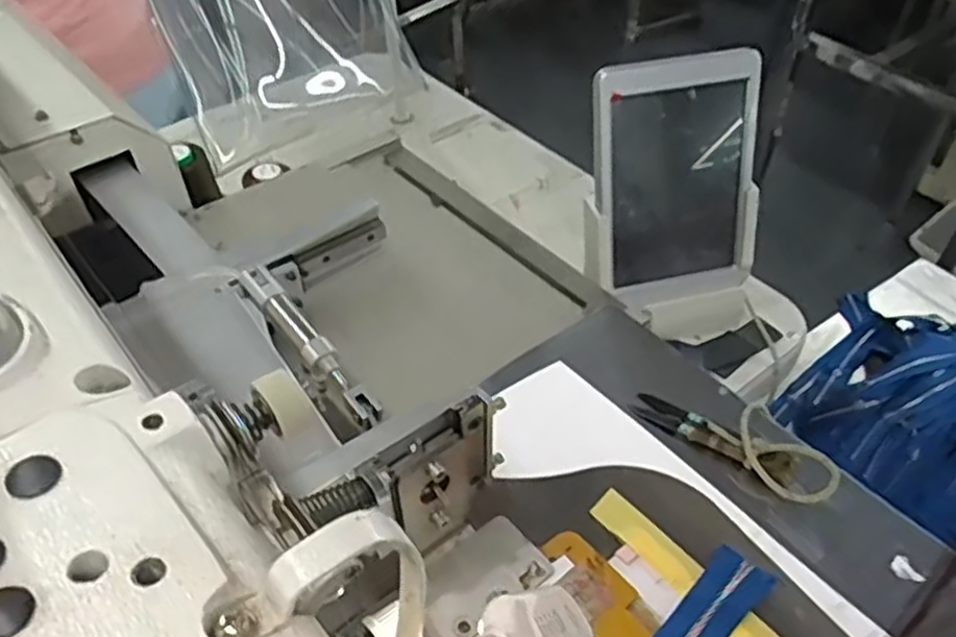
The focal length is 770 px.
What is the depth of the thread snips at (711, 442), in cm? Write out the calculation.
Edges: (632, 404), (793, 477)
Actual size ≈ 12.0 cm
Size in pixels = sqrt((793 - 632)^2 + (477 - 404)^2) = 177 px
Distance = focal length * actual size / size in pixels = 770 * 12.0 / 177 = 52.2 cm
